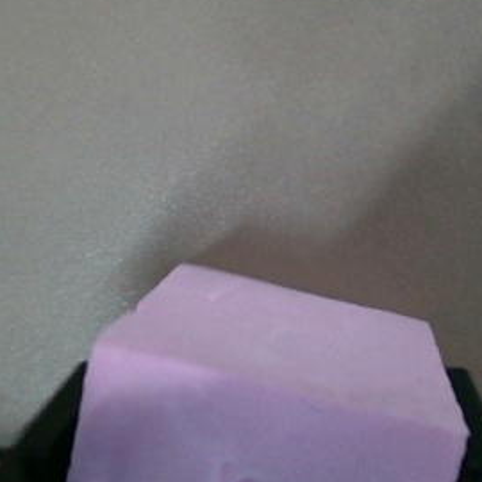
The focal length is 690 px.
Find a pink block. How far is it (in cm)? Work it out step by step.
Location: (268, 429)
Edges: (81, 411), (456, 474)
Apparent span = √((456 - 81)² + (474 - 411)²) = 380 px
True span ≈ 6.4 cm
Distance = focal length · true span / apparent span = 690 · 6.4 / 380 = 11.6 cm
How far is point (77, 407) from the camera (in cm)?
13.2
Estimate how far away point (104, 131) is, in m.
0.17
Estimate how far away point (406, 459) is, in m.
0.12
